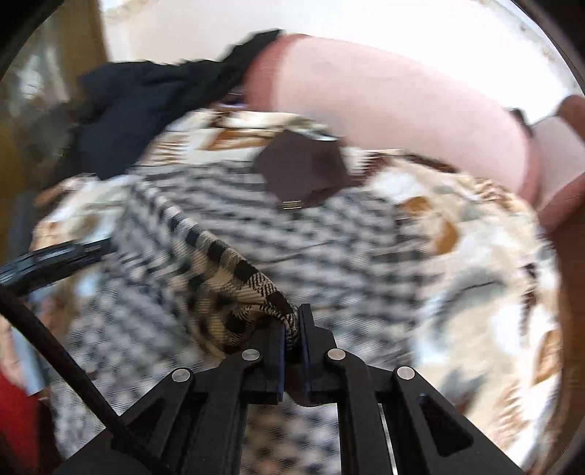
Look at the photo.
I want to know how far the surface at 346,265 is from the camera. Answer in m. Its depth is about 0.247 m.
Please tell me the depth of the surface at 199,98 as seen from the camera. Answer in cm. I'd say 39.4 cm.
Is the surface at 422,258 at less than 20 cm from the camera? no
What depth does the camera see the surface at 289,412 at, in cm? Its depth is about 16.7 cm.
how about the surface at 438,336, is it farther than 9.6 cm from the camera yes
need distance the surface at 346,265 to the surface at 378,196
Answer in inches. It comes to 5.9 in.
